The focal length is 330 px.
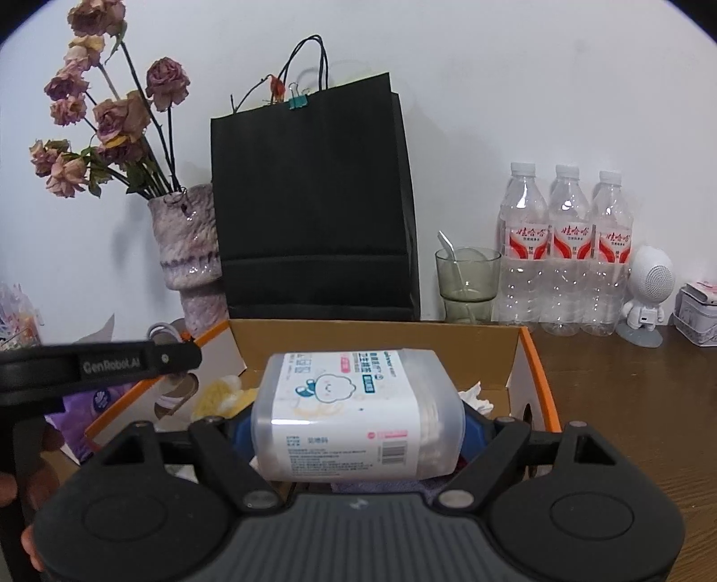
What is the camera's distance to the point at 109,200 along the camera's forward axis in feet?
1.947

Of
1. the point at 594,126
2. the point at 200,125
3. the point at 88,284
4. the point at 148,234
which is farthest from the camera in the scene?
the point at 88,284

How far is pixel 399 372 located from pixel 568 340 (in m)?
0.381

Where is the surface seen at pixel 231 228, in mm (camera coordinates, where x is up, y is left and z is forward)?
(123, 168, 402)

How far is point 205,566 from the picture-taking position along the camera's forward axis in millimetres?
36

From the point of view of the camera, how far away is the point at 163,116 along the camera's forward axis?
1.408ft

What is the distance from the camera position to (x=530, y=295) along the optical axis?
399 millimetres

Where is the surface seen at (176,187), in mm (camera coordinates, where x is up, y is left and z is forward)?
(194, 263, 398)

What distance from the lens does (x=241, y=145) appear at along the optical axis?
14.17 inches

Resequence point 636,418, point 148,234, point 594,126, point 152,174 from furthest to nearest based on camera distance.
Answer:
1. point 148,234
2. point 152,174
3. point 594,126
4. point 636,418

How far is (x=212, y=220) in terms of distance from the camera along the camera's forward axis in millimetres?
441

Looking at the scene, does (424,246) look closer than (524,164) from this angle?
No

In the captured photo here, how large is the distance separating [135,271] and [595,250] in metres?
0.889

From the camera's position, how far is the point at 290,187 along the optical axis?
366 mm

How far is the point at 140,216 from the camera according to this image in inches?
22.99

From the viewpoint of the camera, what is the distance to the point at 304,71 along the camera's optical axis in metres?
0.387

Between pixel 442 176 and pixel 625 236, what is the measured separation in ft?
0.865

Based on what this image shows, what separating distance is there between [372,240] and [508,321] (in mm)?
217

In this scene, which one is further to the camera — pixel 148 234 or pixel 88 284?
pixel 88 284

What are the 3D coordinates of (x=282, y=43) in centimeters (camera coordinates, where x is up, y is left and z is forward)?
(43.2, 11.9, 36.9)

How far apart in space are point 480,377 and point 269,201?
314 millimetres

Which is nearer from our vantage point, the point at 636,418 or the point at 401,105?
the point at 636,418

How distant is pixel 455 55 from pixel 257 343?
46.2cm
